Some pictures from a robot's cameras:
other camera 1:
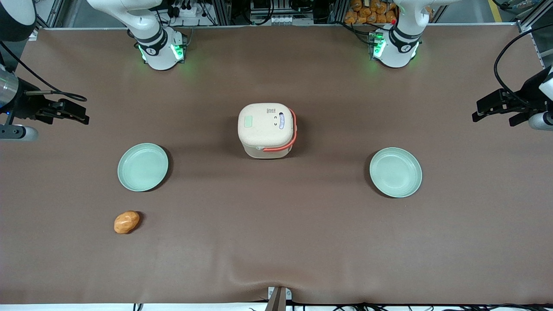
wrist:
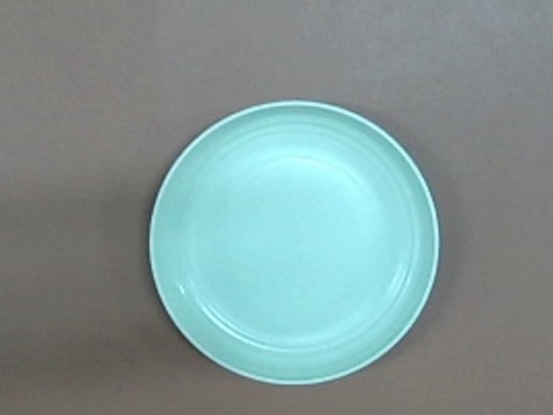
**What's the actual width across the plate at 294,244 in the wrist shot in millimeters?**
202

